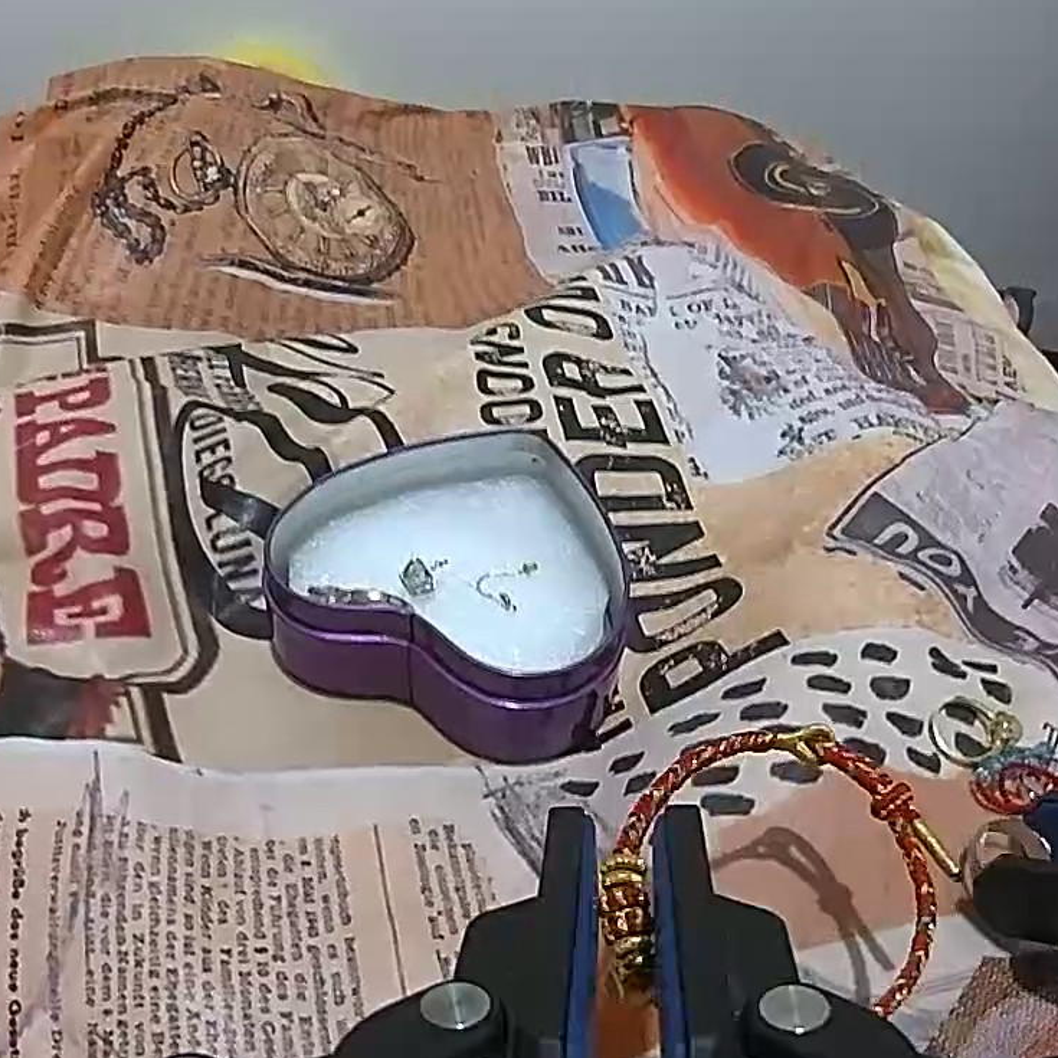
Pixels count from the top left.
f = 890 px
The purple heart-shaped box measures 9.6 cm across.
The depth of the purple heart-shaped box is 23.9 cm.
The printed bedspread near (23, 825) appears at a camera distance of 16.7 cm.
